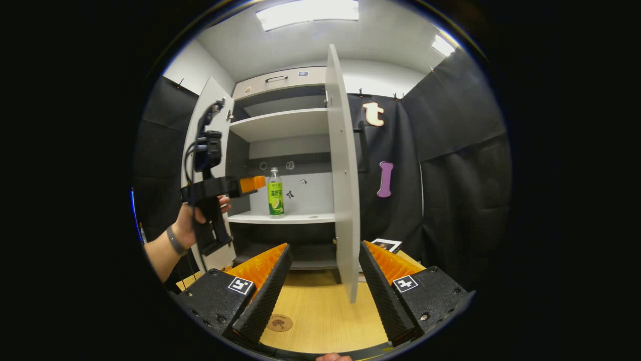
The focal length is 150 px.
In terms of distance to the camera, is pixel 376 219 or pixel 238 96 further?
pixel 376 219

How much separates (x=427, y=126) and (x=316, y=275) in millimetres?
1237

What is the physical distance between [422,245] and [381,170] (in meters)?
0.780

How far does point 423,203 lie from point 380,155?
0.550 metres

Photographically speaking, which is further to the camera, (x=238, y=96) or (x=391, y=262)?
(x=238, y=96)

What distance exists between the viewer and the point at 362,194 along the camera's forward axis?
0.992 m

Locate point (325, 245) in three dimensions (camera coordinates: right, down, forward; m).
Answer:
(0.026, 0.319, 0.765)

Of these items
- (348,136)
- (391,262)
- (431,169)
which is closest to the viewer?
(391,262)

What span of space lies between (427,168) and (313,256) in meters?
0.998

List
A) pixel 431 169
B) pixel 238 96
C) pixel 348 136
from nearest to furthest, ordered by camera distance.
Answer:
pixel 348 136 < pixel 238 96 < pixel 431 169

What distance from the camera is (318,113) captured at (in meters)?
0.558

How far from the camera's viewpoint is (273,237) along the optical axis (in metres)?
0.906

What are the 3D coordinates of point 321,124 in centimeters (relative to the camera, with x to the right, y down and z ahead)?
(0.5, -38.7, 69.1)

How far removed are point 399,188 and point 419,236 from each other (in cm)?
50.0

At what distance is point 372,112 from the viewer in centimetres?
96.1

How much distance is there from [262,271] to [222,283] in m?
0.039

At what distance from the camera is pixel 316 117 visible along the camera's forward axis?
1.963ft

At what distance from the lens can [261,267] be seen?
0.322ft

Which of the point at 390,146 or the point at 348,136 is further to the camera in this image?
the point at 390,146

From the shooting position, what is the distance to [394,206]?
0.996m

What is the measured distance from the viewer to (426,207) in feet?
3.047

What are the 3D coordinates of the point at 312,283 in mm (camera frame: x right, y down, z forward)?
(-35, 415, 506)

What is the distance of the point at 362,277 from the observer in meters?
0.480
